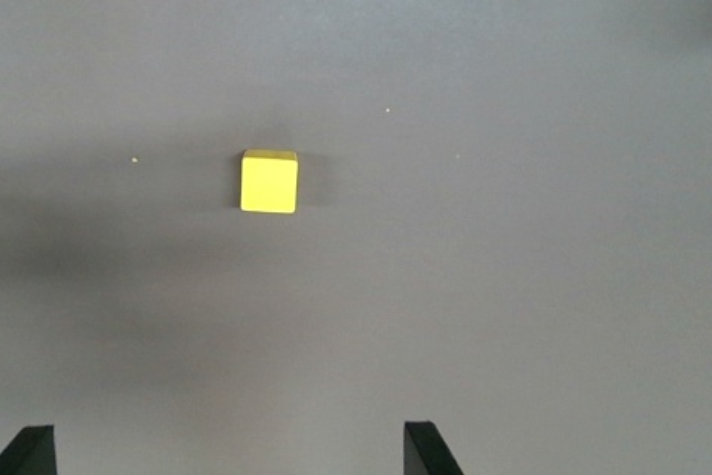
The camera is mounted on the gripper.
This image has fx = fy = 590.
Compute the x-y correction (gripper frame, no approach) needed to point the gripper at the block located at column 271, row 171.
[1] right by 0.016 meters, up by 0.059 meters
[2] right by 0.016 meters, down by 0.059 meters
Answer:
[1]
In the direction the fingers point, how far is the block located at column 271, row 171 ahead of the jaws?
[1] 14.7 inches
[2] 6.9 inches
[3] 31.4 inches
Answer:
[1]
